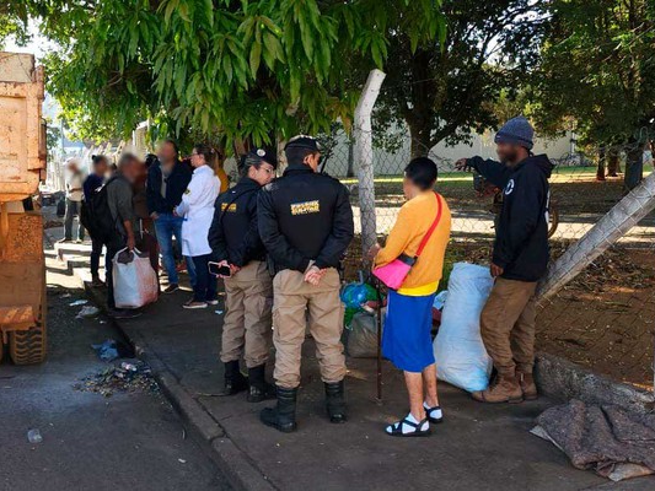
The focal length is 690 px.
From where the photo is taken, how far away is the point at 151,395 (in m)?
5.35

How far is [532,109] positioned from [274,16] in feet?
58.3

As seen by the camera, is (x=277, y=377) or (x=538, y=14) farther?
(x=538, y=14)

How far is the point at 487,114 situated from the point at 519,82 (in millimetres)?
1290

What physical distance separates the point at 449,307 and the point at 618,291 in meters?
3.57

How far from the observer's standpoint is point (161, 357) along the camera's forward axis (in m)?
5.96

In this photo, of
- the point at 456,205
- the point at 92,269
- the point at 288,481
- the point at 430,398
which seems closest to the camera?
the point at 288,481

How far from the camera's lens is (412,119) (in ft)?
47.0

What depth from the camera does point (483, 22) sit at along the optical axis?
13.8 metres

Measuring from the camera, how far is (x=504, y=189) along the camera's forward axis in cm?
452

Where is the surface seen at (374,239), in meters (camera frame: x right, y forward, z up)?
(0.40, 5.93, 0.05)

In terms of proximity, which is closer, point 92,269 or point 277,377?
point 277,377

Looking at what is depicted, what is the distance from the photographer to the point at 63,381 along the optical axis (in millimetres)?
5663

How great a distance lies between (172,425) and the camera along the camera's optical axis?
479 centimetres

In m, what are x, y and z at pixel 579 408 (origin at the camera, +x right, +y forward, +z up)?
(1.49, 4.04, -0.97)

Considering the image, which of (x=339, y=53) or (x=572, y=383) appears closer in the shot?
(x=572, y=383)

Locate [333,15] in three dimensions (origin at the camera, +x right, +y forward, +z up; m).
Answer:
(0.05, 5.19, 1.74)

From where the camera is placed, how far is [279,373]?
14.0 feet

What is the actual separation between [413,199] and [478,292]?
1124mm

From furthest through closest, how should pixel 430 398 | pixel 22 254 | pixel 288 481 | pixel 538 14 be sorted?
pixel 538 14 → pixel 22 254 → pixel 430 398 → pixel 288 481

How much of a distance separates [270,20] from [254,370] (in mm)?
2400

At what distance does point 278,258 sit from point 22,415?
226 cm

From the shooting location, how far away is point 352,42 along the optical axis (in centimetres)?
540
